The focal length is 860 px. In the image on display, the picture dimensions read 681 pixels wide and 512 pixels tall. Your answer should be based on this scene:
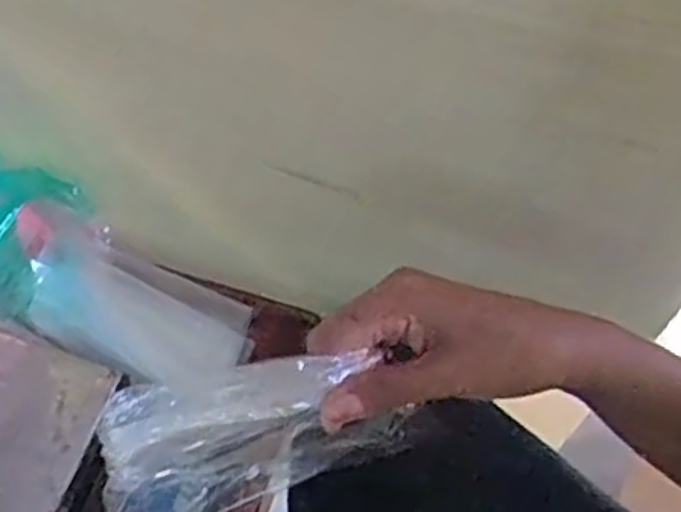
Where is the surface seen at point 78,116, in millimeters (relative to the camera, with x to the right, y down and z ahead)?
(-190, -102, 605)

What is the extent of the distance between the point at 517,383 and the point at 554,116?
0.495 ft

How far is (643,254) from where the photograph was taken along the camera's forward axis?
22.05 inches

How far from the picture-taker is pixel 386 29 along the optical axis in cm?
45.7

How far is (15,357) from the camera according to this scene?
1.885 feet

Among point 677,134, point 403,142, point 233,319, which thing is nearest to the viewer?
point 677,134

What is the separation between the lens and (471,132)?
0.503m

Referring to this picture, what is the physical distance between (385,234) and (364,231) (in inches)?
0.64

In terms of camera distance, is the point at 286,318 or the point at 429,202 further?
the point at 286,318

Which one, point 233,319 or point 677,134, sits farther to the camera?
point 233,319

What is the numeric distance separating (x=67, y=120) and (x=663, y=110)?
0.399m

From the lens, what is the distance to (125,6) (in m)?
0.502

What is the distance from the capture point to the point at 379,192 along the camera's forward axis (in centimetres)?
57.8

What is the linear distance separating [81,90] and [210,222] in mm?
153

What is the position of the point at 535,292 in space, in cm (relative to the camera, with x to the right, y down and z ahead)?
(13.6, 2.5, 62.2)

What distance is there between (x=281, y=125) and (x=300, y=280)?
0.192 meters

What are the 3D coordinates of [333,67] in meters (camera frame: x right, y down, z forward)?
(-0.004, -0.109, 0.493)

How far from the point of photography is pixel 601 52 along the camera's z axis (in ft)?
1.392

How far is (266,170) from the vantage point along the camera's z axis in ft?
1.955

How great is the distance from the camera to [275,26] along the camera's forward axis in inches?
18.81

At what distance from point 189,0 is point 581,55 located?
0.715 ft

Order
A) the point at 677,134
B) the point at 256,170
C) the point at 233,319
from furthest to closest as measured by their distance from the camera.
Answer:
the point at 233,319 → the point at 256,170 → the point at 677,134

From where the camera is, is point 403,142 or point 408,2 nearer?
point 408,2
